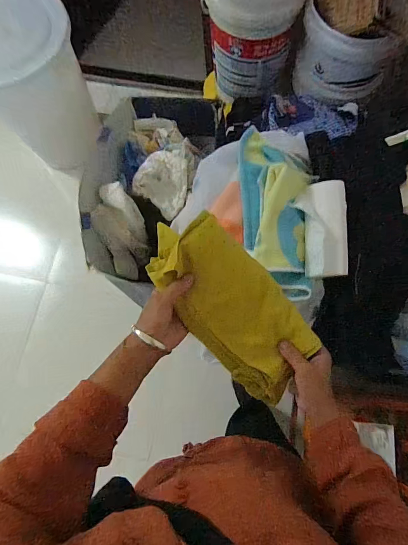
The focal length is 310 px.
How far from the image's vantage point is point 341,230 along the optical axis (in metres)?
0.563

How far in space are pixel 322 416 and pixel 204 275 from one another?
25.2 cm

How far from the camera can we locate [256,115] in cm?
101.4

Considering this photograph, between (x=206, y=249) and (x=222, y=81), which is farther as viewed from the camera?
(x=222, y=81)

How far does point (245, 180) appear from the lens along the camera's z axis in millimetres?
642

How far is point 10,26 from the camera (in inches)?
47.58

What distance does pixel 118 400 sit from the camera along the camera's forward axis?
0.376 metres

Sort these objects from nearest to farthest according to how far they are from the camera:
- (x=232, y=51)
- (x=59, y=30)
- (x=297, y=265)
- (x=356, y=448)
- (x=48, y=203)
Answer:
(x=356, y=448) → (x=297, y=265) → (x=232, y=51) → (x=59, y=30) → (x=48, y=203)

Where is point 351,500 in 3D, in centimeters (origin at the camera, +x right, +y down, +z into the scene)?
(18.7, 28.9, 34.7)

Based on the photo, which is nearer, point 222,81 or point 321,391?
point 321,391

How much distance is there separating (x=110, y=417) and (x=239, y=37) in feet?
3.833

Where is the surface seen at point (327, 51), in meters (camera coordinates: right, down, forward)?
(0.397, -0.689, 1.040)

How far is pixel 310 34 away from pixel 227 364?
1.120 meters

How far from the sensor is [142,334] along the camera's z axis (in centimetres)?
39.6

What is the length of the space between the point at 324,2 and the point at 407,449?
1318 millimetres

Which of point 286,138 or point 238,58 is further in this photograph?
point 238,58

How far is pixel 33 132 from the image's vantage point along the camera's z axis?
1.505 meters

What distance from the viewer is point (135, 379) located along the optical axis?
1.280 feet

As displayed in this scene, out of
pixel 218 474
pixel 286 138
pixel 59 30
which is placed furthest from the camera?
pixel 59 30

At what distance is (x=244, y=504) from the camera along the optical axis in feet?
0.895

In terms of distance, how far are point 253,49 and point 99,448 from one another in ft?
3.945

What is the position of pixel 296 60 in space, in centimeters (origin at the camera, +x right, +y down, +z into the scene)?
(32.9, -72.4, 114.4)

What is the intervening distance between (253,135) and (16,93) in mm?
1147
